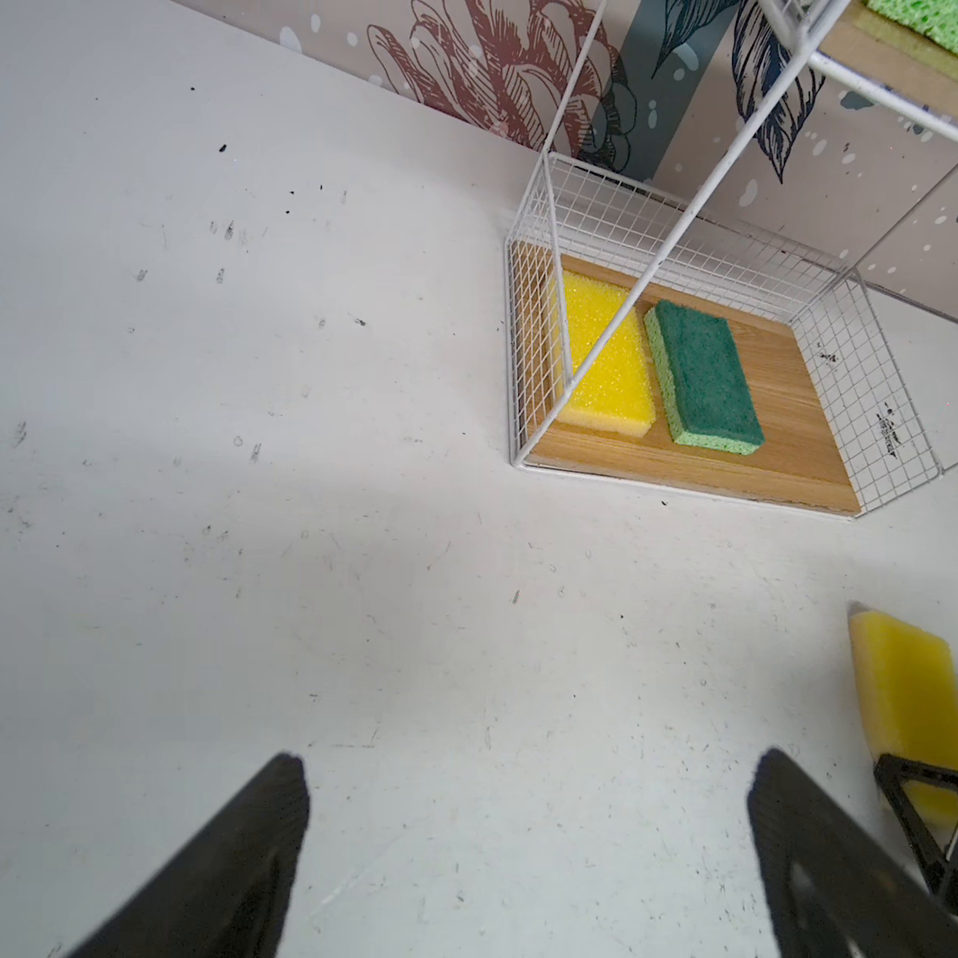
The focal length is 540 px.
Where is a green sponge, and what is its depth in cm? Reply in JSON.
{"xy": [706, 397], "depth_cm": 39.5}
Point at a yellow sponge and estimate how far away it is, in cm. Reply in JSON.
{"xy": [904, 663], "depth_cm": 36.2}
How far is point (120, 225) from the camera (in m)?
0.321
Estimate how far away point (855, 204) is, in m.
0.624
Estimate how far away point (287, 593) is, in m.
0.262
